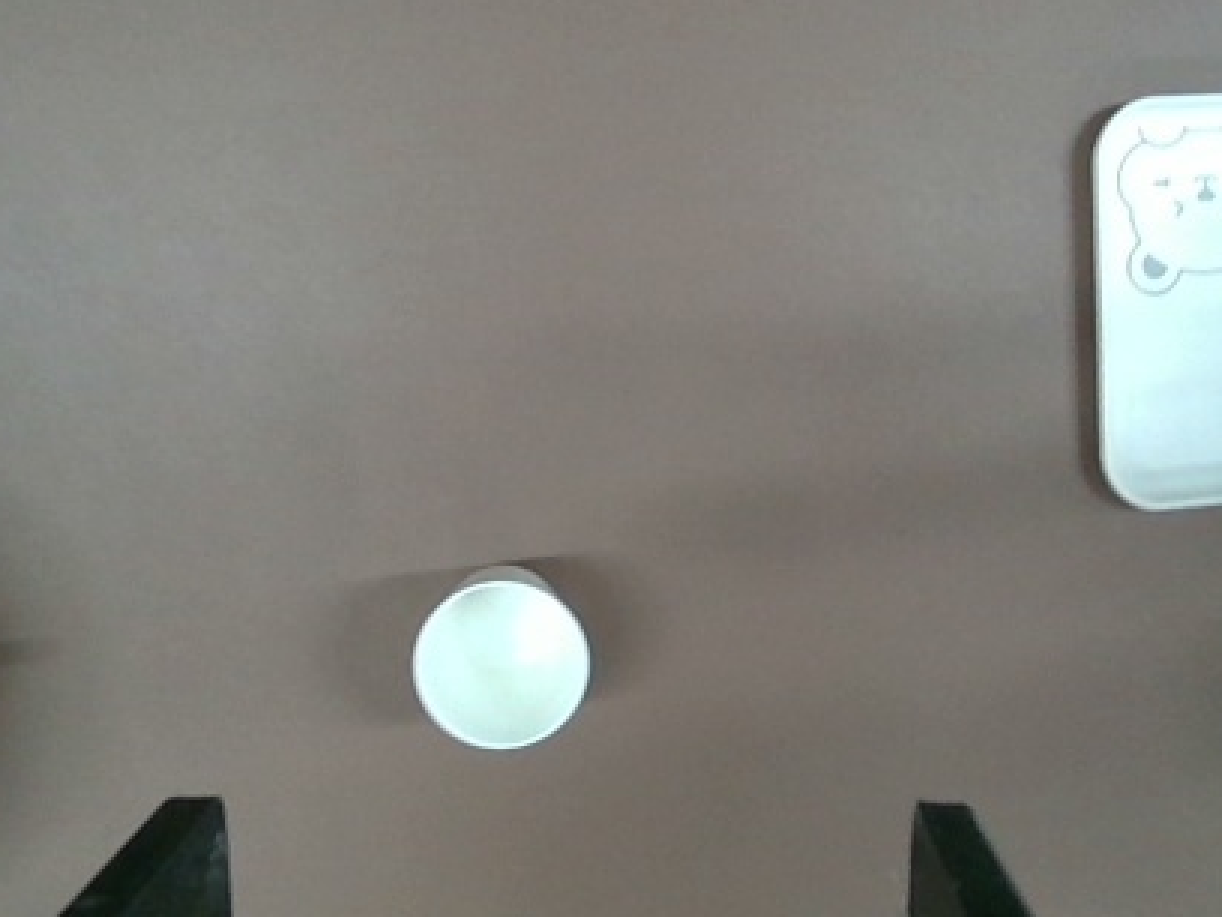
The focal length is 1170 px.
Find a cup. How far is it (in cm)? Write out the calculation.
Pixel: (501, 660)
Edge pixels: (439, 727), (564, 602)
Size in the image = √((564 − 439)² + (727 − 602)²) = 177 px
True size ≈ 8.0 cm
Distance = focal length × true size / size in the image = 1170 × 8.0 / 177 = 52.9 cm
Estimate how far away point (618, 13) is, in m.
0.58
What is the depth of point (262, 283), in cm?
57.1
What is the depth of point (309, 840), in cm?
60.0
